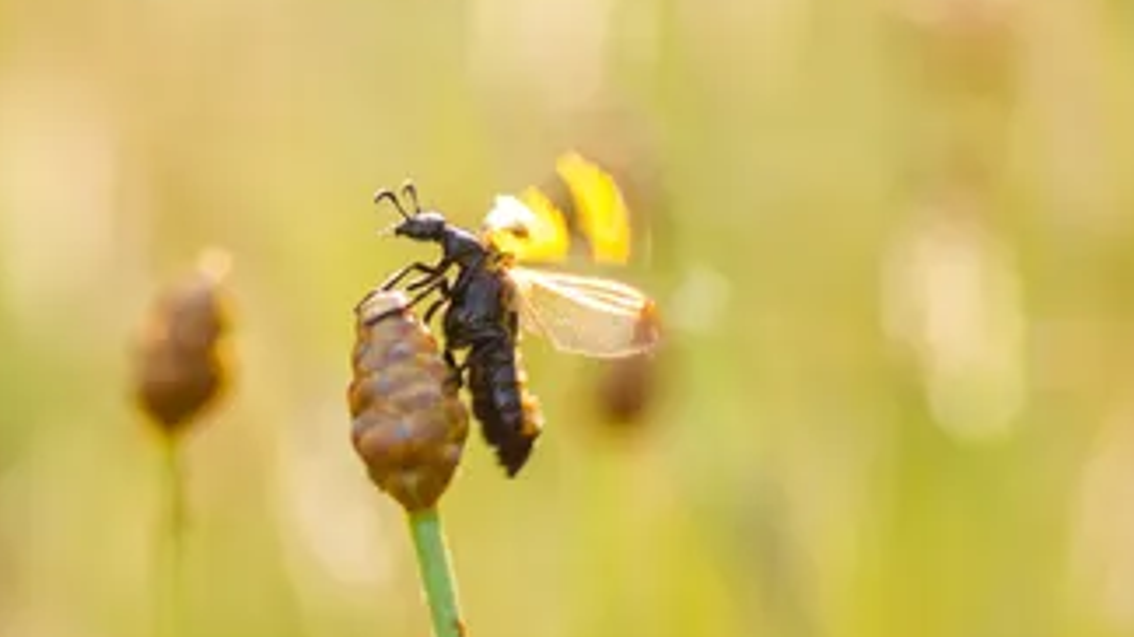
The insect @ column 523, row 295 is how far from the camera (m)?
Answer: 0.282
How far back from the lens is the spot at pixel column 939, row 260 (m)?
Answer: 0.369
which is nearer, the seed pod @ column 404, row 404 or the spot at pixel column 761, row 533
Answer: seed pod @ column 404, row 404
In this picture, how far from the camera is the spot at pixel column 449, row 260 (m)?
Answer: 0.290
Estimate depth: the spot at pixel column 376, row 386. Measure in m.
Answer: 0.240
